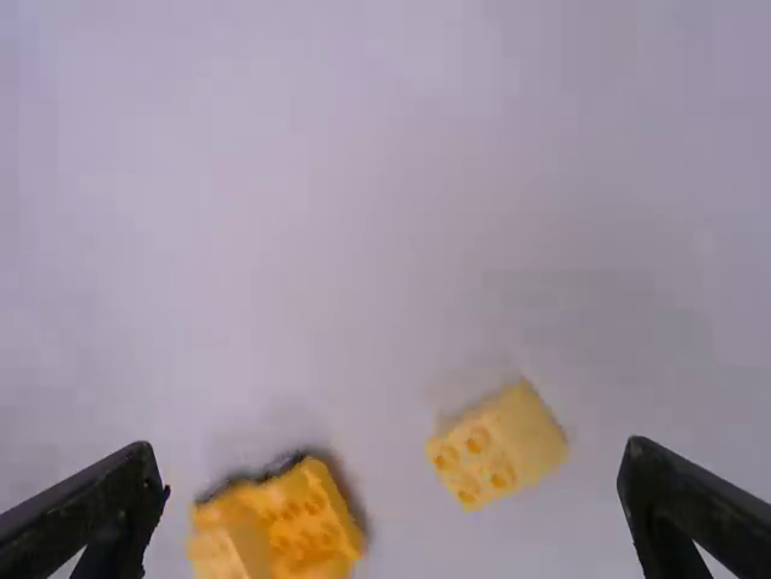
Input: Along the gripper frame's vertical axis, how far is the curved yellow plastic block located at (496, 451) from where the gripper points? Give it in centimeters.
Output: 6.1 cm down
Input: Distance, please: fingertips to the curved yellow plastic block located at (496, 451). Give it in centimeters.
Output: 10.0 cm
